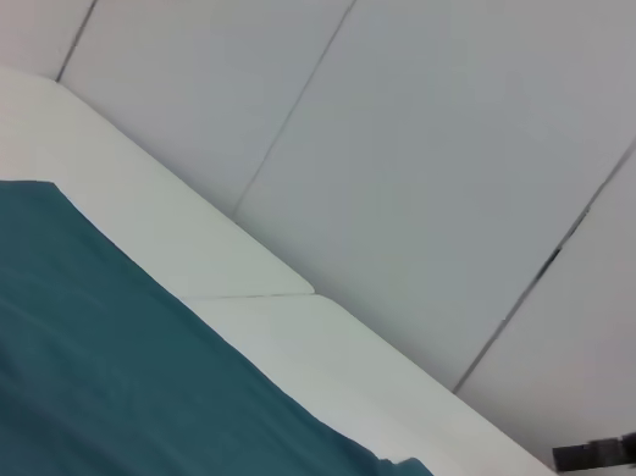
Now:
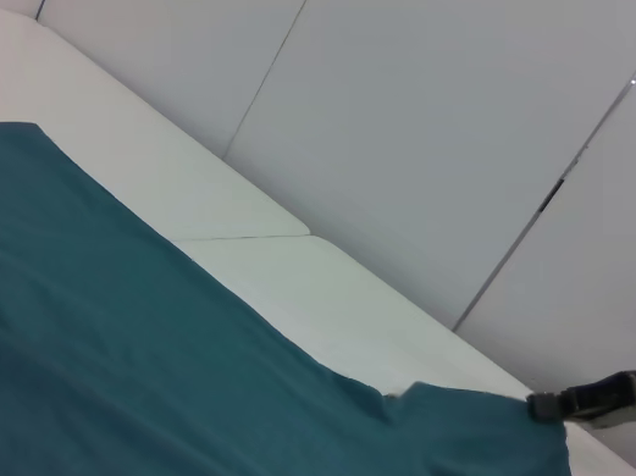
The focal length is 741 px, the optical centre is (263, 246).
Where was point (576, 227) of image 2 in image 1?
[576, 292]
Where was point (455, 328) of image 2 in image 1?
[457, 389]
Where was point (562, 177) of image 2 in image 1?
[561, 243]
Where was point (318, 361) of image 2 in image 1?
[318, 420]
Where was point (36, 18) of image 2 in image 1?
[56, 80]
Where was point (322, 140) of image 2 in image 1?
[328, 202]
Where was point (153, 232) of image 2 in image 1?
[160, 289]
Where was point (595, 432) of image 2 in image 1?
out of view
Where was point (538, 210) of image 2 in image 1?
[539, 275]
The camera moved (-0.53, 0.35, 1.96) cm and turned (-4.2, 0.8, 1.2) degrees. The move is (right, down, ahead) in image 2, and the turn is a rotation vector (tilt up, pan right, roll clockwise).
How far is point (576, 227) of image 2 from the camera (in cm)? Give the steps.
Match in image 1: (576, 292)
Lens distortion: small
With the camera's turn undone = (576, 292) rotated by (4.2, -0.8, -1.2) degrees = (564, 231)
Shift in x = 564 − 576 = -12 px
Pixels from centre = 564 − 263 = 301 px
Depth = (focal length × move right − pixels from centre × move ahead) / shift = (741 × (-0.53) − 301 × 1.96) / (-12) = (-392.73 − 589.96) / (-12) = -982.69 / (-12) = 81.9 cm
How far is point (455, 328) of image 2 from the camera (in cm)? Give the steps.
Match in image 1: (457, 389)
Lens distortion: small
With the camera's turn undone = (457, 389) rotated by (4.2, -0.8, -1.2) degrees = (446, 329)
Shift in x = 446 − 455 = -9 px, too small to triangulate
Depth ≈ 88.1 cm
